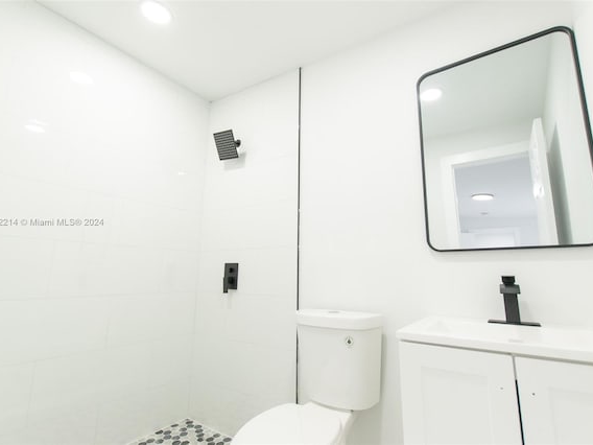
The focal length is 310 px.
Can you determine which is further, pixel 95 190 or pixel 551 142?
pixel 95 190

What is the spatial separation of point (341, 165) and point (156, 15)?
3.86 ft

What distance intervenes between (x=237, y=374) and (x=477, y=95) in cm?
187

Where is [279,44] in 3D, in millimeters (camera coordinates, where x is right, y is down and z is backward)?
(-92, -982, -1702)

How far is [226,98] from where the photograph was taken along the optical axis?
2.21 metres

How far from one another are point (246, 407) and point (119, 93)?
188 cm

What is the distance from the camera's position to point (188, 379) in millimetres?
1921

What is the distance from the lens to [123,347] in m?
1.62

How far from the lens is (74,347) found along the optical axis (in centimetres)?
144

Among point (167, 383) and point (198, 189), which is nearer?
point (167, 383)

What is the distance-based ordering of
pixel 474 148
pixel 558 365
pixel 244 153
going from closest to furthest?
1. pixel 558 365
2. pixel 474 148
3. pixel 244 153

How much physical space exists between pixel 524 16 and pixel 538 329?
4.05ft

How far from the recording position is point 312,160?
1746mm

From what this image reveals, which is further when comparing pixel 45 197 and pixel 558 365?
pixel 45 197

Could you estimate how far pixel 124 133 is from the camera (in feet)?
5.73

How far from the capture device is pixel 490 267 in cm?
119

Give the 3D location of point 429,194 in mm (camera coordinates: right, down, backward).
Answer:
(594, -123, -1354)

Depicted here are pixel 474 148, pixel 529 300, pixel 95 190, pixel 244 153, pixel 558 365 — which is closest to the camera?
pixel 558 365

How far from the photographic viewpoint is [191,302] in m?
1.99

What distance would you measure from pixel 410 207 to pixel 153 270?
1447mm

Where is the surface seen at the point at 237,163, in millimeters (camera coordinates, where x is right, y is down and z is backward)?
(-385, -388, -2038)

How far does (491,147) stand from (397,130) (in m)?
0.41

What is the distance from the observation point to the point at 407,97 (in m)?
1.48
